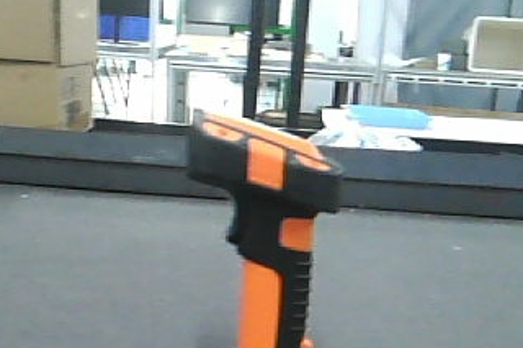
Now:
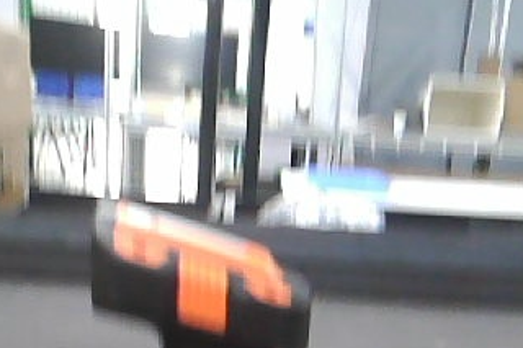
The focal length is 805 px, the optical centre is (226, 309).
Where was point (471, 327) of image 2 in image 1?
[489, 239]
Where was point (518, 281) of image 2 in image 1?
out of view
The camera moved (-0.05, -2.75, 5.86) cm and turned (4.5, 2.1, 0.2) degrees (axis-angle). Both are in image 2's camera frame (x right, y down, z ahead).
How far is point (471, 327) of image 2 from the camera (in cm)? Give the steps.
In image 1: (489, 239)
Lens distortion: small
Without the rotation = (489, 239) rotated by (-4.5, -2.1, -0.2) degrees = (456, 302)
Parallax in y = 302 - 327 = -25 px
Pixels from centre = 302 - 309 = -7 px
Depth = (focal length * move down - pixels from centre * move ahead) / parallax = (805 * (-2.75) - (-7) * 5.86) / (-25) = (-2213.75 - (-41.02)) / (-25) = -2172.73 / (-25) = 86.9 cm
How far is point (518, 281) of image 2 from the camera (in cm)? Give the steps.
In image 1: out of view, so can't triangulate
Depth ≈ 96.6 cm
